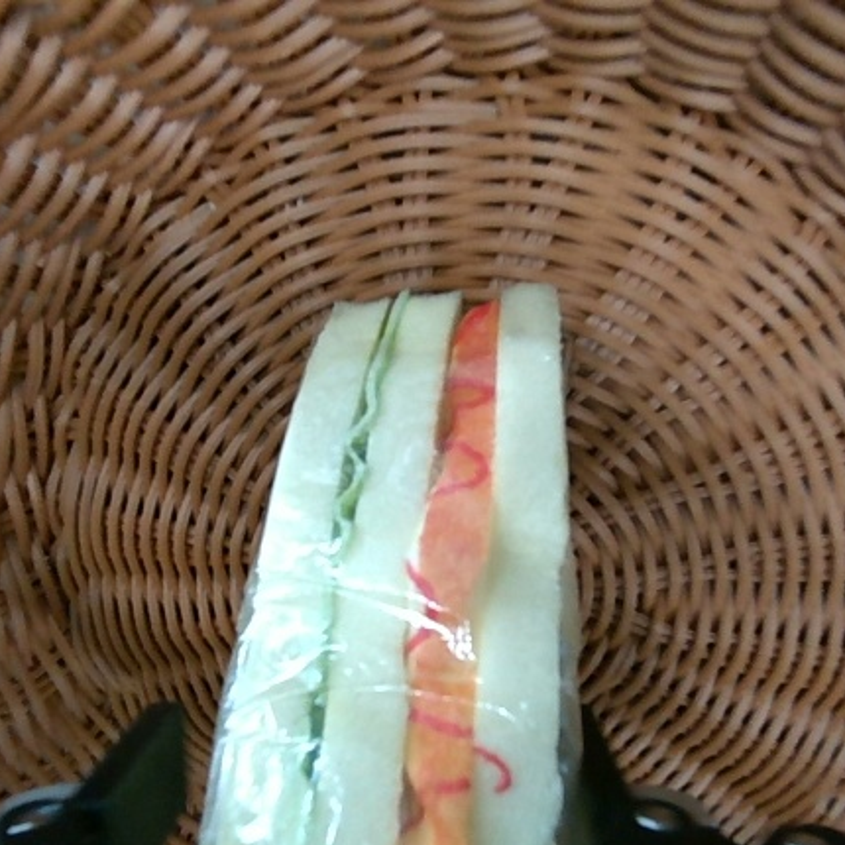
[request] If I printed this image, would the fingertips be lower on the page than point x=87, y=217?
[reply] yes
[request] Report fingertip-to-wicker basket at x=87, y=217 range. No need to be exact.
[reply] roughly 13 cm
